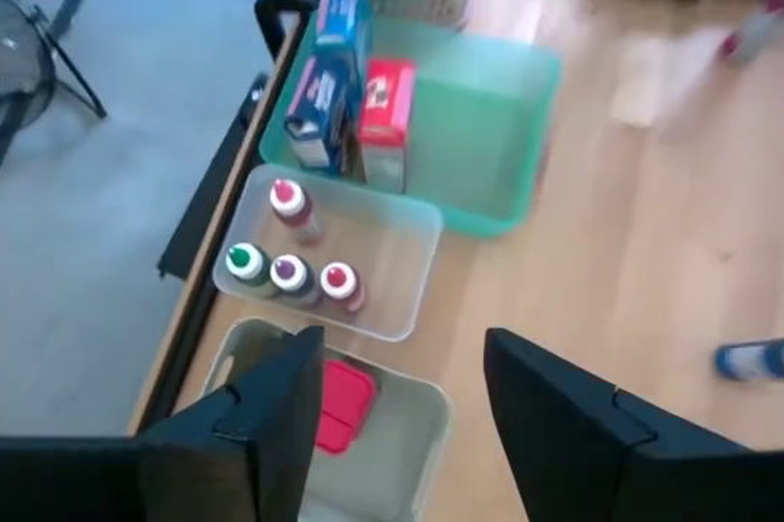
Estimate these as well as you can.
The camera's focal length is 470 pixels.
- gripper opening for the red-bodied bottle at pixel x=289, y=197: 33 millimeters
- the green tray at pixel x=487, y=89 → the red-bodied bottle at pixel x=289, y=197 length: 269 millimeters
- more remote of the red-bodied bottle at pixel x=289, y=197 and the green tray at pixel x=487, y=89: The green tray
